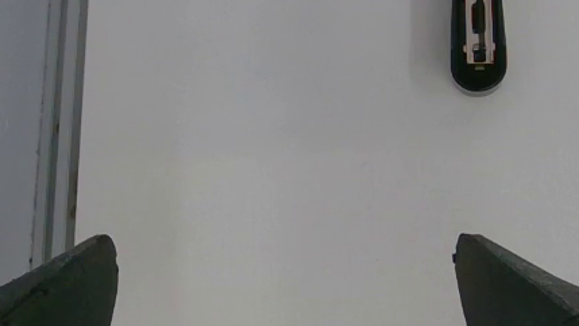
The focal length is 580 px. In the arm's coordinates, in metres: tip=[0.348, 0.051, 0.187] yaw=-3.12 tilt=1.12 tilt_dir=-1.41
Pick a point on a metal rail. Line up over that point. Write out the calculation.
Metal rail: at (62, 57)
Spot straight below the gripper: (379, 282)
Gap right in the picture: about -0.222 m
Gap up in the picture: about 0.163 m
Picture right, in the arm's axes = (cos(yaw), sin(yaw)) = (cos(-3.12), sin(-3.12)) = (-1.000, -0.022)
Picture up, in the arm's axes = (-sin(yaw), cos(yaw)) = (0.022, -1.000)
Move = gap right * picture right + gap up * picture up = -0.222 * (-1.000, -0.022) + 0.163 * (0.022, -1.000) = (0.226, -0.158) m
Target = tip + move = (0.348, 0.051) + (0.226, -0.158) = (0.574, -0.107) m
Distance to move = sqrt(0.226^2 + (-0.158)^2) = 0.276 m
Lined up to begin with (within 0.02 m)? 0.276 >= 0.02, so no
